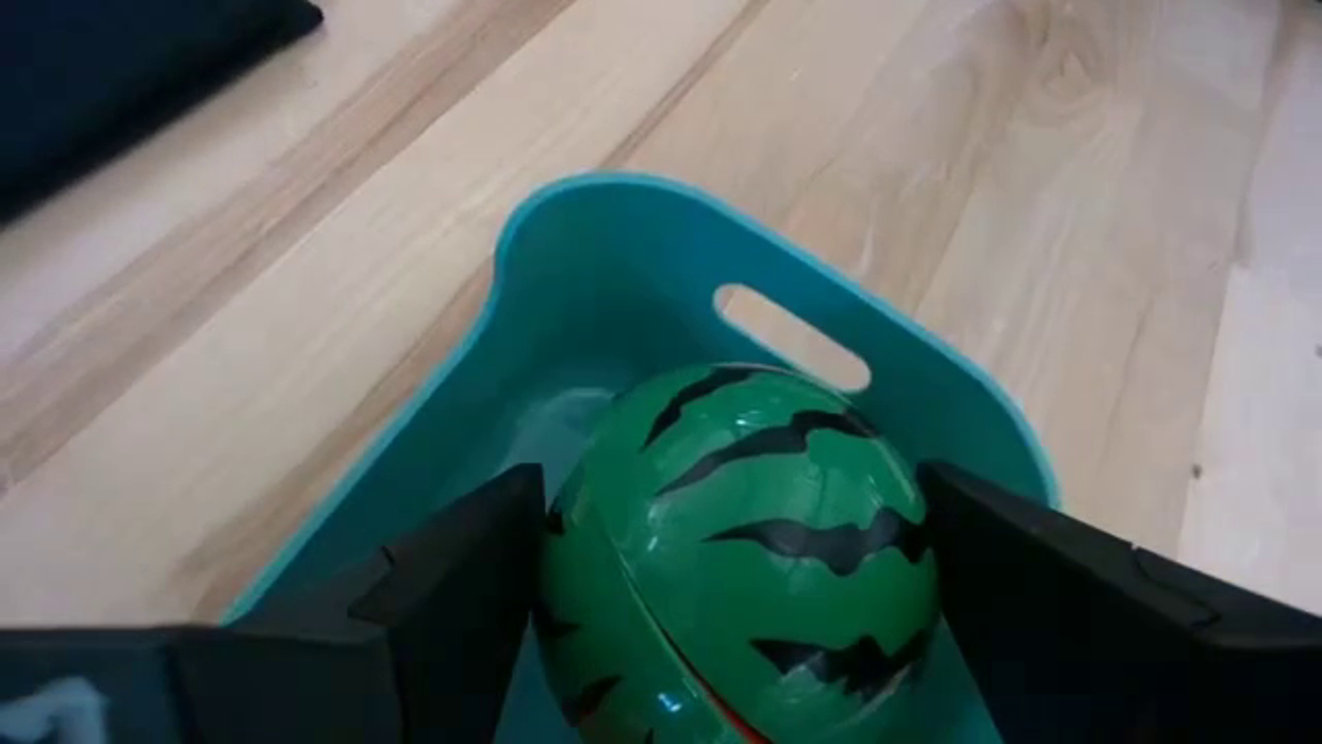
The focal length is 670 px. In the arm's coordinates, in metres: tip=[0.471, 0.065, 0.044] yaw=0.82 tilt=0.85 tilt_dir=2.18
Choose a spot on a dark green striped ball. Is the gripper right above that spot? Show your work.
Dark green striped ball: at (744, 538)
Where the gripper would land: (728, 489)
Offset right in the picture ≈ -0.007 m (measured parallel to the ground, though from here the point appears right of the landing spot)
Offset up in the picture ≈ -0.015 m
Picture right, in the arm's axes = (cos(yaw), sin(yaw)) = (cos(0.82), sin(0.82)) = (0.682, 0.731)
Picture up, in the arm's axes = (-sin(yaw), cos(yaw)) = (-0.731, 0.682)
Move = offset right * picture right + offset up * picture up = -0.007 * (0.682, 0.731) + (-0.015) * (-0.731, 0.682) = (0.006, -0.015) m
Goal = tip + move = (0.471, 0.065) + (0.006, -0.015) = (0.477, 0.050) m
Length of the move = sqrt(0.006^2 + (-0.015)^2) = 0.016 m
Lined up (within 0.02 m)? 0.016 < 0.02, so yes
